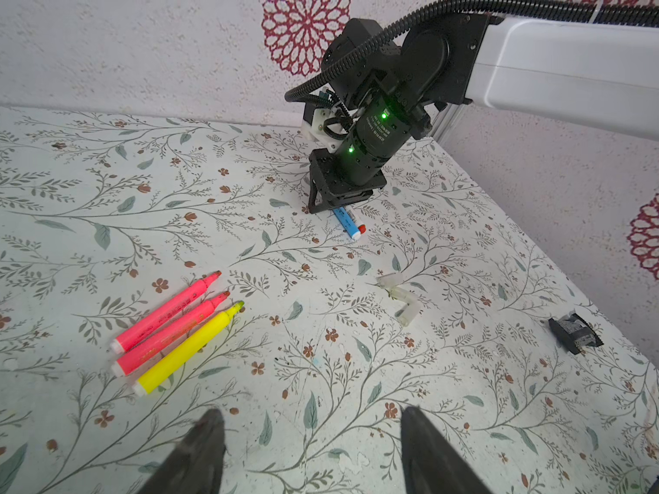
(1) On which side should I place a label so it sits over the yellow pen at column 194, row 343, left or right?
Solution: left
(2) To touch the yellow pen at column 194, row 343 and then the blue pen at column 341, row 217, should the gripper travel to the left or right?
Solution: right
(3) Which of the blue pen at column 341, row 217 or the yellow pen at column 194, row 343 could the wrist camera touch with a shorter straight move?
Solution: the yellow pen
(4) Assuming identical actual sizes, which would cover fewer pixels: the yellow pen at column 194, row 343 or the blue pen at column 341, row 217?
Solution: the blue pen
